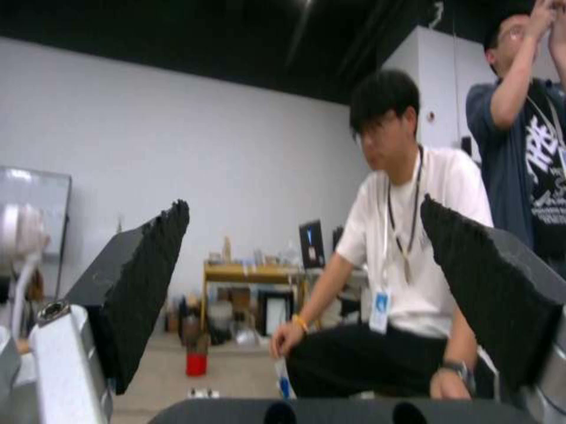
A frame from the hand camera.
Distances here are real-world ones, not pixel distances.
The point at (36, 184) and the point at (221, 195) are 8.3 ft apart.
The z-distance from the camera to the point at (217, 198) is 15.6 ft.
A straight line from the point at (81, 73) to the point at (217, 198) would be 8.4 ft long.
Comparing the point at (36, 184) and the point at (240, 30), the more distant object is the point at (240, 30).
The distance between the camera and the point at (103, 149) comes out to 14.4 ft.
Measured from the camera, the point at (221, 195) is 15.7 ft away.
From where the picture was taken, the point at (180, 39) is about 16.3 ft away.
